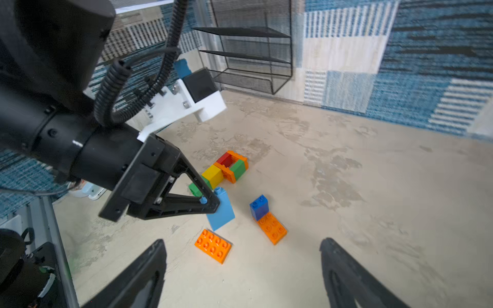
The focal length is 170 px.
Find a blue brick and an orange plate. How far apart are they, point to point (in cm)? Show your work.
Blue brick: at (259, 207), depth ≈ 31.6 cm
Orange plate: at (209, 243), depth ≈ 32.4 cm
Difference in the image plane ≈ 11.3 cm
Depth difference = 32.4 - 31.6 = 0.8 cm
Straight-line distance = √(difference in the image plane² + depth difference²) = √(11.3² + 0.8²) = 11.3 cm
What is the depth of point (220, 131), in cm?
59.0
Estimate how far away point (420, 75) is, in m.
0.414
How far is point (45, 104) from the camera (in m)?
0.122
